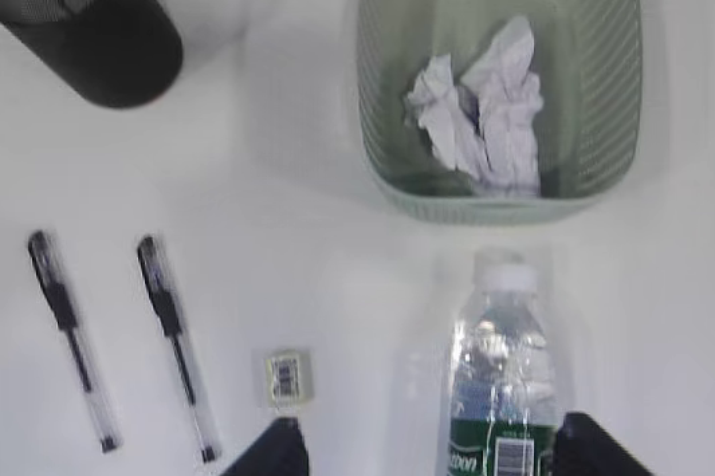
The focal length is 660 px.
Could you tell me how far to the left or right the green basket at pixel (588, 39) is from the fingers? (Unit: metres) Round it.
right 0.11 m
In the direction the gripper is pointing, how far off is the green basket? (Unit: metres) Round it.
0.36 m
